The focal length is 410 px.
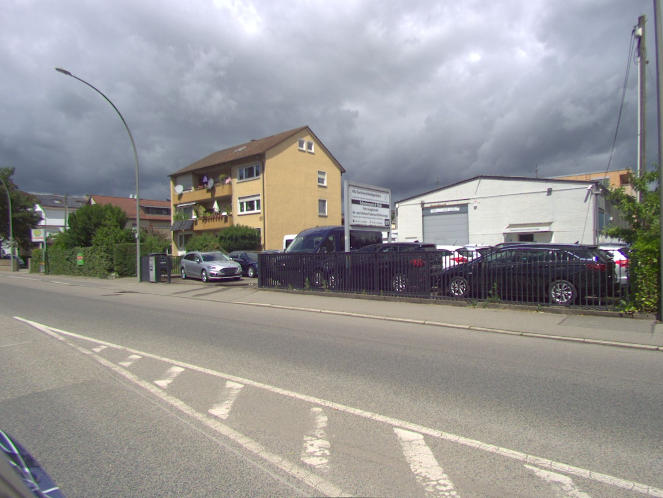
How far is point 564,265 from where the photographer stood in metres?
9.02

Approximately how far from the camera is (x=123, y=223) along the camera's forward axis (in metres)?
29.0

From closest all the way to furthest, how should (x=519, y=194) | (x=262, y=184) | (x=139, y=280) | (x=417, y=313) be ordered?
(x=417, y=313)
(x=139, y=280)
(x=519, y=194)
(x=262, y=184)

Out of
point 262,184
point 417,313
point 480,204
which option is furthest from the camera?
point 262,184

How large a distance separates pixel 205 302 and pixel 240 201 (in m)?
23.3

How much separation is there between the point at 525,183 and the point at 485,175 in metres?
2.98

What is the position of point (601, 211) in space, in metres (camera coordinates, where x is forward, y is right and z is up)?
(27.57, 18.41, 2.49)

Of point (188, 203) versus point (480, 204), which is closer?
point (480, 204)

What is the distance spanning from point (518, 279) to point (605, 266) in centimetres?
191

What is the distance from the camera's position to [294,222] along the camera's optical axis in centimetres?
3607

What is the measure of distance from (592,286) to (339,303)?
6.31 m

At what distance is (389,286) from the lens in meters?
12.2

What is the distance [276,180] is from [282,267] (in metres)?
19.7

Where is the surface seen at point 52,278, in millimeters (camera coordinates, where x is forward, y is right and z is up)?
(28917, -19055, -1963)

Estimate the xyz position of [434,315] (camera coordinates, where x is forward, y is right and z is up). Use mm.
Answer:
(9525, 2405, -1494)

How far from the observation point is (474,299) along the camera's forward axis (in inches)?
415

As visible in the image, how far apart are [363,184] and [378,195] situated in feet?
3.56

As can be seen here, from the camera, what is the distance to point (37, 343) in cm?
712

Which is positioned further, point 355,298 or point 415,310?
point 355,298

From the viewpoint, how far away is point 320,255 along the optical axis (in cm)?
1375

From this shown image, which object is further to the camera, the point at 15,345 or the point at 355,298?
the point at 355,298

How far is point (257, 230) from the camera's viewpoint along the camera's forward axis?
3455 centimetres

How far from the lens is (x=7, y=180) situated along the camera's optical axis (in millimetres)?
45873
